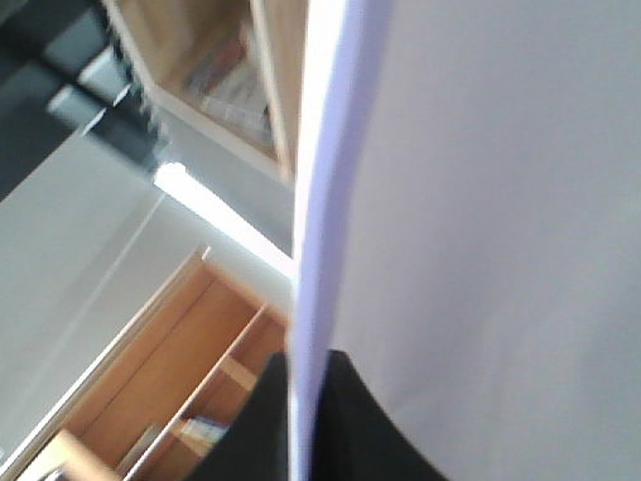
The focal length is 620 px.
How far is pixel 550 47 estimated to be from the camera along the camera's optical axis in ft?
1.01

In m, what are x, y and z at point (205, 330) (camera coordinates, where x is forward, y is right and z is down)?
(2.172, -0.402, 0.313)

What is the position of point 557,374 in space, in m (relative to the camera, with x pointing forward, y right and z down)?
(0.306, 0.114, 0.065)

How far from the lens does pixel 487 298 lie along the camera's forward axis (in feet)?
1.04

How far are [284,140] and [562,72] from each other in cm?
68.8

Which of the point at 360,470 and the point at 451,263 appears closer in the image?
the point at 360,470

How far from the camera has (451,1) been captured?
342 millimetres

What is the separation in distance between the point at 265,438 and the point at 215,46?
1168 millimetres

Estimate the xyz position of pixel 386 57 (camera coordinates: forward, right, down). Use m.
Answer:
(0.375, 0.040, -0.110)

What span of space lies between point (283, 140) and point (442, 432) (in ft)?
2.29

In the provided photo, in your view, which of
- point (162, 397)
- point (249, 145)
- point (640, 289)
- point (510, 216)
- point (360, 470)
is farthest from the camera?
point (162, 397)

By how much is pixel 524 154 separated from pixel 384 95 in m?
0.10

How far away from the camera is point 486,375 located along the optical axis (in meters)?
0.32

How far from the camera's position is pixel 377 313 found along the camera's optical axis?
0.35m

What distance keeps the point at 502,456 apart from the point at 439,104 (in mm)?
192

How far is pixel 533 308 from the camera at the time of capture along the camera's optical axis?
306 mm

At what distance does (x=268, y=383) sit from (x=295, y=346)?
0.02 metres

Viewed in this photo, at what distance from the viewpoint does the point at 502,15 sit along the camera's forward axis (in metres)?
0.33

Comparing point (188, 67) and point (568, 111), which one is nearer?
point (568, 111)

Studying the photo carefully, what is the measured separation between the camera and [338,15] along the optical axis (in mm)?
178

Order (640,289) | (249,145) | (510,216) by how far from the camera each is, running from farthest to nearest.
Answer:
(249,145) > (510,216) > (640,289)

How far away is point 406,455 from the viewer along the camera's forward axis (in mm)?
82

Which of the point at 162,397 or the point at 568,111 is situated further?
the point at 162,397
